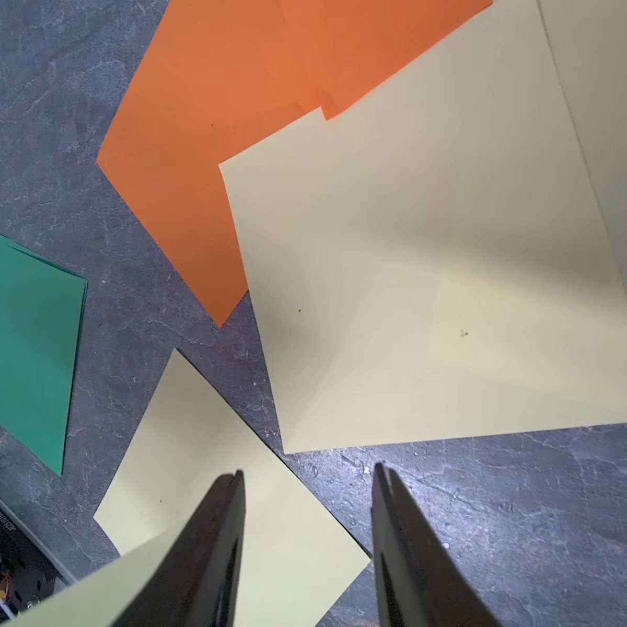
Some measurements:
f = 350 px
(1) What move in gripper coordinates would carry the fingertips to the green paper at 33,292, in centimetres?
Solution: Left: 28.1cm, down: 6.4cm and forward: 26.5cm
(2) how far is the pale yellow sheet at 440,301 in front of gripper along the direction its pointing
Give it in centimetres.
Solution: 10.6cm
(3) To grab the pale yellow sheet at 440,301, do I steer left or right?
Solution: Right
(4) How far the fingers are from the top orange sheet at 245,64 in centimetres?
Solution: 25.0cm
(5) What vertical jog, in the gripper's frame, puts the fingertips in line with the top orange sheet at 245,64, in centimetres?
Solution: Up: 11.7cm
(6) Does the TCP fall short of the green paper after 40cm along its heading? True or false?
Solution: False
